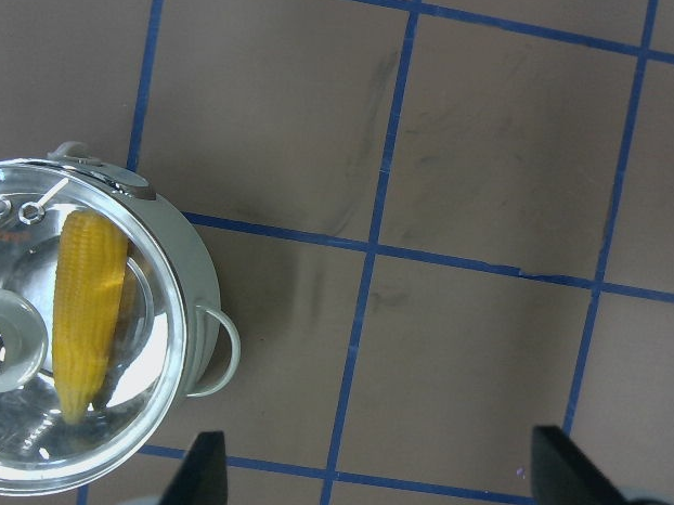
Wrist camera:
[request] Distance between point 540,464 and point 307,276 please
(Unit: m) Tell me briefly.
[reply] Point 540,464 and point 307,276 are 0.374 m apart.
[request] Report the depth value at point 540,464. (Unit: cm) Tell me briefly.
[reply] Along the camera's viewing axis, point 540,464 is 13.8 cm out.
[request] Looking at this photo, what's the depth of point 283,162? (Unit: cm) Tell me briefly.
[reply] In camera coordinates, point 283,162 has a depth of 49.0 cm.
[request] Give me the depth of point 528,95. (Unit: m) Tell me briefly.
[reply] Point 528,95 lies at roughly 0.495 m from the camera.
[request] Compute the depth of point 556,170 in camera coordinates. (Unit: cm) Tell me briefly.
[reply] The range from the camera to point 556,170 is 50.2 cm.
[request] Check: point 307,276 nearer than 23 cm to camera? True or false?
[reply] False.
